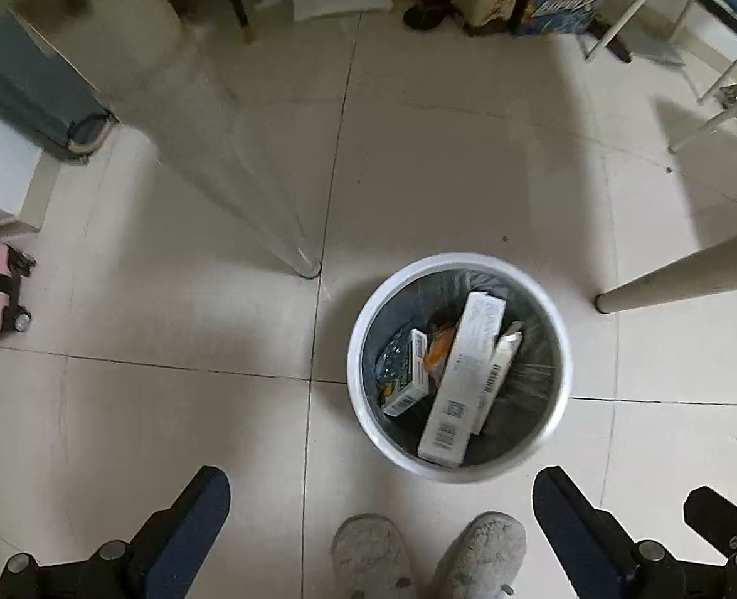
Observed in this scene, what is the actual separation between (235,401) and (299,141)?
42.2 centimetres

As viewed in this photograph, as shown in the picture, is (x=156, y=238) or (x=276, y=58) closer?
(x=156, y=238)

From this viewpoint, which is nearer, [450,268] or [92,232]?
[450,268]

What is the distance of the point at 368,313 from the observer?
402 millimetres

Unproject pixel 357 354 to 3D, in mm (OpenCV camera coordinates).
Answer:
(-12, 57, 398)

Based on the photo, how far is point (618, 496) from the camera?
1.511ft

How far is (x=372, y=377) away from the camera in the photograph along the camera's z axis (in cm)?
44.4

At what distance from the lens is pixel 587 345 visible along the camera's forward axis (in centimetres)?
51.7

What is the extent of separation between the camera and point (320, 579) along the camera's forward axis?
458 millimetres

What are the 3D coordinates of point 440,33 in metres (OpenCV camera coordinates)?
(0.138, -0.554, 0.643)

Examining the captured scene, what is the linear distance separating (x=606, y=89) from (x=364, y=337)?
0.755 m

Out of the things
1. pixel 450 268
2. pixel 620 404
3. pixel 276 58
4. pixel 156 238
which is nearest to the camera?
pixel 450 268

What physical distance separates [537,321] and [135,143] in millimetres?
753

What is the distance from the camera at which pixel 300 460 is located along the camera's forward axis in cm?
49.6

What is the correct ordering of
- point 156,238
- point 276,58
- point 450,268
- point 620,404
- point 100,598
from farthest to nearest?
point 276,58 → point 156,238 → point 620,404 → point 450,268 → point 100,598

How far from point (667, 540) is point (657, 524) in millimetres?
65

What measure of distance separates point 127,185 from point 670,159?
1.076 m

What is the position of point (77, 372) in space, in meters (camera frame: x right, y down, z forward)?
(-0.513, 0.105, 0.525)

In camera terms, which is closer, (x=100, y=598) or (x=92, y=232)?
(x=100, y=598)

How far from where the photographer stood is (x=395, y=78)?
62.3cm

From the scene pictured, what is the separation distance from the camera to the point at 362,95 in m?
0.616

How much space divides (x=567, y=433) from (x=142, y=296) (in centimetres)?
69.3

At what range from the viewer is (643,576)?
51 mm
